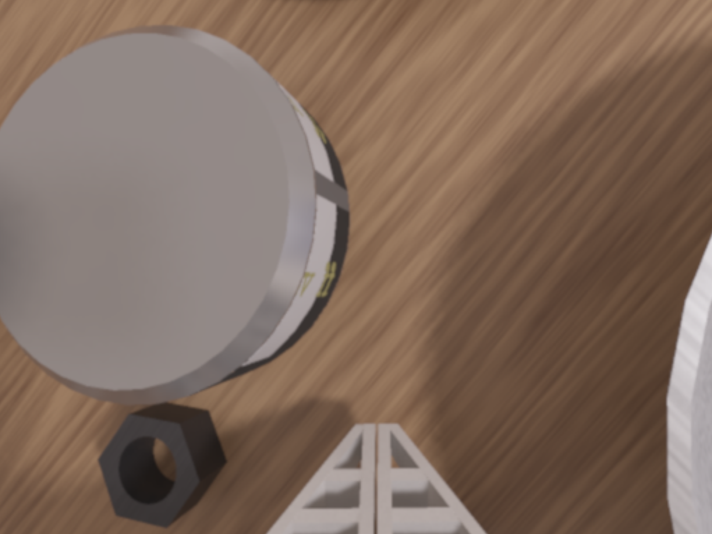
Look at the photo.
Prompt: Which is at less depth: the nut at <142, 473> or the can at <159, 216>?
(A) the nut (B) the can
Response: B

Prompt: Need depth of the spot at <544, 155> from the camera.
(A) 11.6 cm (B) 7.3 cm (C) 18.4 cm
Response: A

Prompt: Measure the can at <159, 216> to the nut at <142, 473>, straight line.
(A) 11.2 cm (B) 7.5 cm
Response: B

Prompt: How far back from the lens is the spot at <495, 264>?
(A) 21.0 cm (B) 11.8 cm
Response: B

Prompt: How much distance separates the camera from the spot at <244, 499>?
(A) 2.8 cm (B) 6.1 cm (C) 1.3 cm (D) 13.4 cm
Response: D

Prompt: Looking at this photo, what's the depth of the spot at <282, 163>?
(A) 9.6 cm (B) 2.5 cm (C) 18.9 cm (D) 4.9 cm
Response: A

